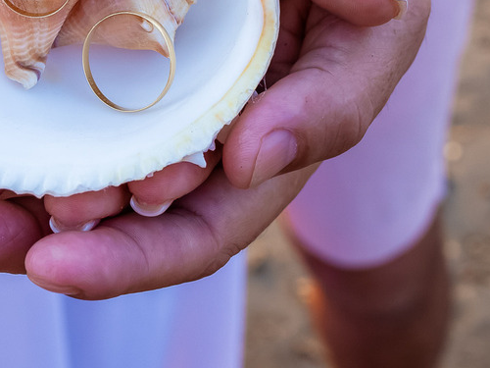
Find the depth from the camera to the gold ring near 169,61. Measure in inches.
Around 12.5 inches.
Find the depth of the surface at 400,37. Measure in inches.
Around 11.4 inches.
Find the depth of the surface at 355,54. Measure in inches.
Around 11.2 inches.
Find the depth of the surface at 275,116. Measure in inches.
Around 10.7 inches.
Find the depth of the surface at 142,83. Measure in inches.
Around 12.6 inches.
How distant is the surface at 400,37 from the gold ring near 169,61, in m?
It comes to 0.055 meters.
